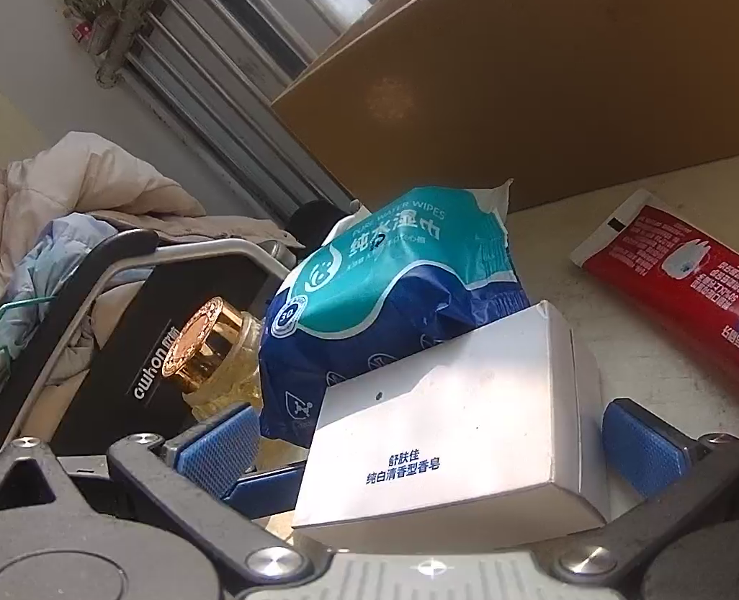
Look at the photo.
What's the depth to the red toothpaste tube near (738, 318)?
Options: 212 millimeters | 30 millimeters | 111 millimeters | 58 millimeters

111 millimeters

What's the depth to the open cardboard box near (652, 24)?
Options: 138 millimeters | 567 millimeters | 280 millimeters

138 millimeters

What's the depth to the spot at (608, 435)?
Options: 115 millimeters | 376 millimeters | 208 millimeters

115 millimeters

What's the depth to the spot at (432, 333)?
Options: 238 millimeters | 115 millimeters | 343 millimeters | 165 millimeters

165 millimeters

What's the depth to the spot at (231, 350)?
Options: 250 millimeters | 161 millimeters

250 millimeters

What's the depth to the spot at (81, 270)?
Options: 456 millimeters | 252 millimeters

456 millimeters

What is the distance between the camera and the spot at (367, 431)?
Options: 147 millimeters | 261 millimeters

147 millimeters

